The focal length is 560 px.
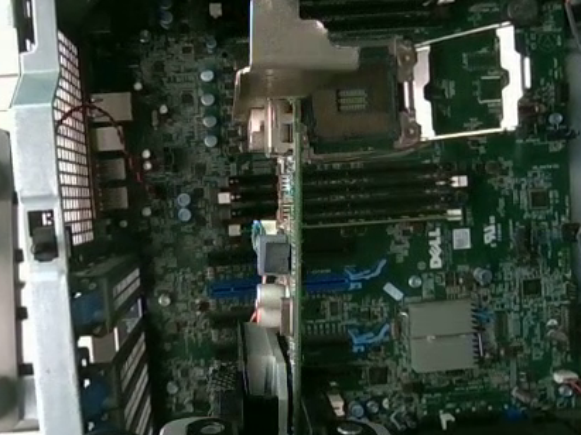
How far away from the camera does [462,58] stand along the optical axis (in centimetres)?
37.5

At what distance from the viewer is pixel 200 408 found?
0.364 m

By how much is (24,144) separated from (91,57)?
6.14 inches

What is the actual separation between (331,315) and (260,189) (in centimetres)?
9.5

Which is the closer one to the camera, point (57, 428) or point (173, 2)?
point (57, 428)

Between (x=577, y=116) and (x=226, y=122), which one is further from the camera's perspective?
(x=577, y=116)

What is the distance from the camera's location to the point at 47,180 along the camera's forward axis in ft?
0.666

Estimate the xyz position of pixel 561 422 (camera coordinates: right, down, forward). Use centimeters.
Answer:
(17.1, 13.0, 36.4)

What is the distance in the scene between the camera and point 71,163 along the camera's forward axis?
0.281m

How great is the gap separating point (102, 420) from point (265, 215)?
162mm

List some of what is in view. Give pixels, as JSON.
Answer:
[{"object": "gpu", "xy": [274, 297]}]

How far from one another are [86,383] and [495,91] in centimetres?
30.6

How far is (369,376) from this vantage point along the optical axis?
37.4 cm

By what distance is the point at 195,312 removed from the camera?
0.361 meters

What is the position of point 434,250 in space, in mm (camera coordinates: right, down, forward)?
(94, 22, 376)

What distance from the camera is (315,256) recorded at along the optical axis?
14.38 inches

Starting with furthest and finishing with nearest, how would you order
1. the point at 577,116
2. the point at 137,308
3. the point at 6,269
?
the point at 577,116, the point at 6,269, the point at 137,308

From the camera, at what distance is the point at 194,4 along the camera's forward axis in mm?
352
